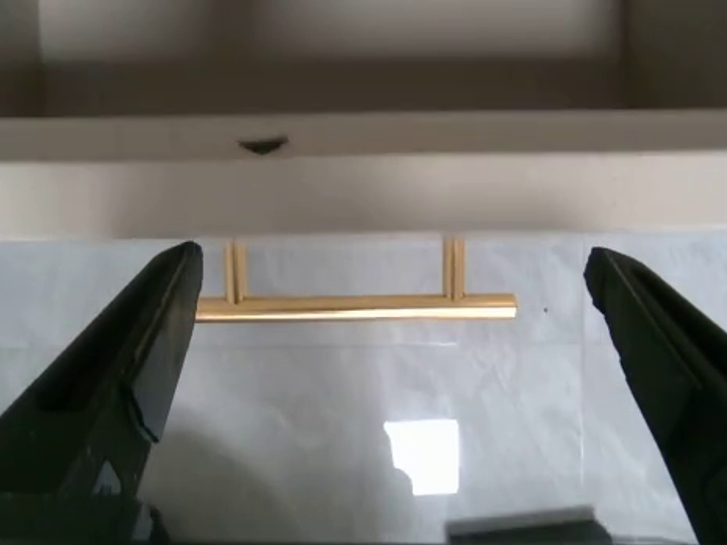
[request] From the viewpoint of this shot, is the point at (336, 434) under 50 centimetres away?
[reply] no
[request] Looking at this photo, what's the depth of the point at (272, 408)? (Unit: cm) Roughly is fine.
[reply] 67 centimetres
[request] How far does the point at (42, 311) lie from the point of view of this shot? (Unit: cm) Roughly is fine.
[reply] 71 centimetres
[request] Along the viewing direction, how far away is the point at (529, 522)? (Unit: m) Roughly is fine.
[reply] 0.67 metres
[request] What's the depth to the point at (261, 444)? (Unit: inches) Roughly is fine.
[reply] 26 inches
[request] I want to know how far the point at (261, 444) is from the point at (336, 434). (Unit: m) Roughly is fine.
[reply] 0.10 metres
